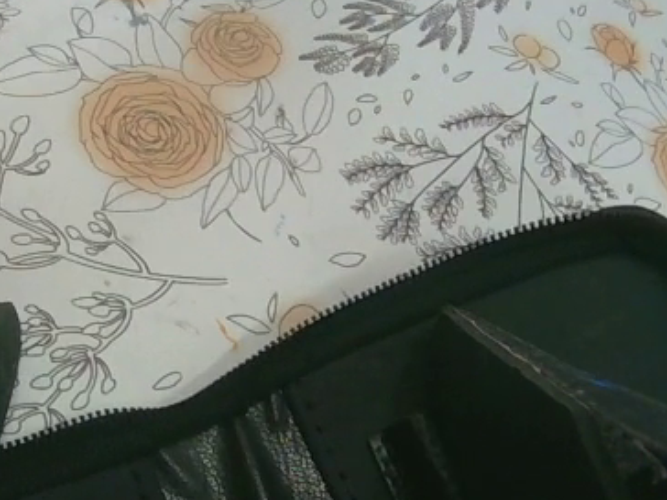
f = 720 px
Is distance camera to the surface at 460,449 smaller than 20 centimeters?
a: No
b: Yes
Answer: b: Yes
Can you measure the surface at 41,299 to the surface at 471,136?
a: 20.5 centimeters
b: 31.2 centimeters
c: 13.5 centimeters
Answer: c: 13.5 centimeters
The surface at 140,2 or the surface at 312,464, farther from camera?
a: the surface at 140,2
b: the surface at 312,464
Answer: a: the surface at 140,2
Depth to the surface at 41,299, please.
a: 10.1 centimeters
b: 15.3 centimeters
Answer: b: 15.3 centimeters
